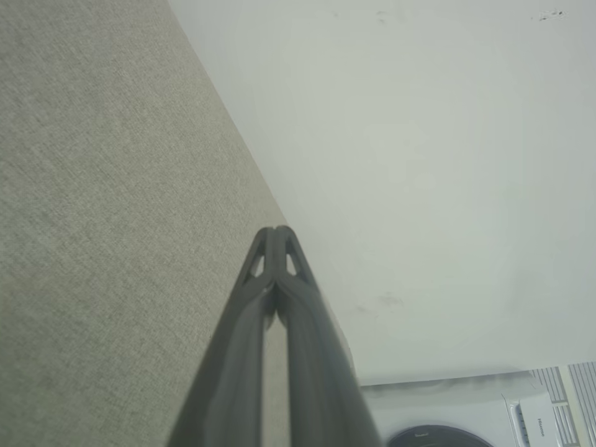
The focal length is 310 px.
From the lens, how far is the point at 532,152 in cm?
64.3

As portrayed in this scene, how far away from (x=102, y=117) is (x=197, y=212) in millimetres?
103

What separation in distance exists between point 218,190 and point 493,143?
0.599m

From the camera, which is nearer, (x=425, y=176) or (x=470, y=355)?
(x=425, y=176)

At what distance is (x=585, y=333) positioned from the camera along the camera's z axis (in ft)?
3.028

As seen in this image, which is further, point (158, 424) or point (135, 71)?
point (135, 71)

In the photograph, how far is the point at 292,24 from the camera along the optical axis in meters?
0.512

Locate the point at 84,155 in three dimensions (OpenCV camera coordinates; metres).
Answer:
(-0.130, -0.041, 0.177)

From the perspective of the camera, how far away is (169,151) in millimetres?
255

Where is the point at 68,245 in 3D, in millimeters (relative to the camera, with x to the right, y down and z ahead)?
(-122, 12, 157)

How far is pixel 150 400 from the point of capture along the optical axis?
18.6cm

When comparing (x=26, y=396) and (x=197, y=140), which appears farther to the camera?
(x=197, y=140)

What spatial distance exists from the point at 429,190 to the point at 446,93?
0.709 ft

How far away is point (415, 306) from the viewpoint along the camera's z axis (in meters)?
0.963

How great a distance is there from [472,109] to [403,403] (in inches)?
42.26

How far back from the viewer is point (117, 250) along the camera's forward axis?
0.185 metres

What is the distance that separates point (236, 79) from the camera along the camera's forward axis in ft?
1.875
